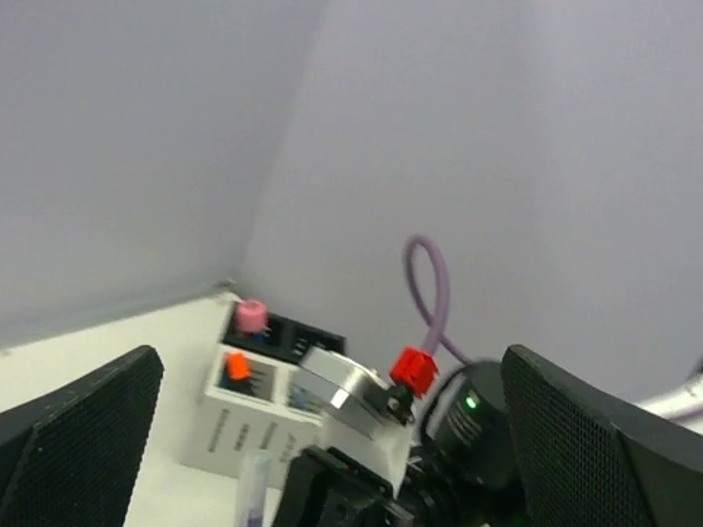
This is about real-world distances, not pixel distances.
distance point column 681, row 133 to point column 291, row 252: 0.685 meters
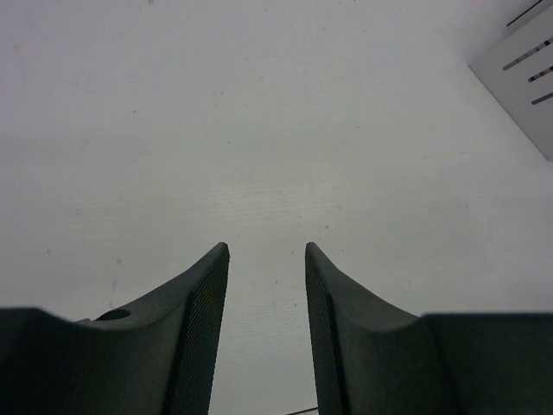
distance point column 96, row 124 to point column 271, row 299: 0.254 meters
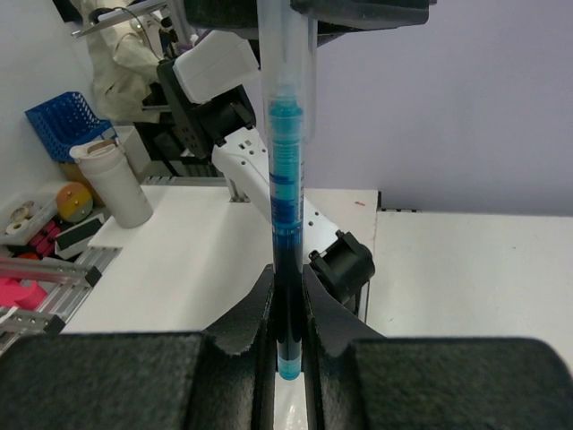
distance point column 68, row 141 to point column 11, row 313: 1.817 meters
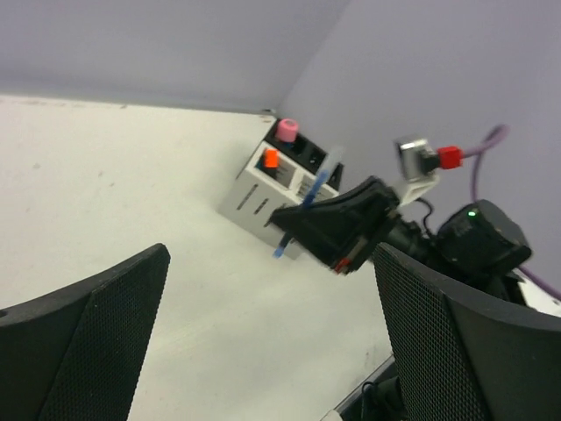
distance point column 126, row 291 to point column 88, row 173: 0.542 meters
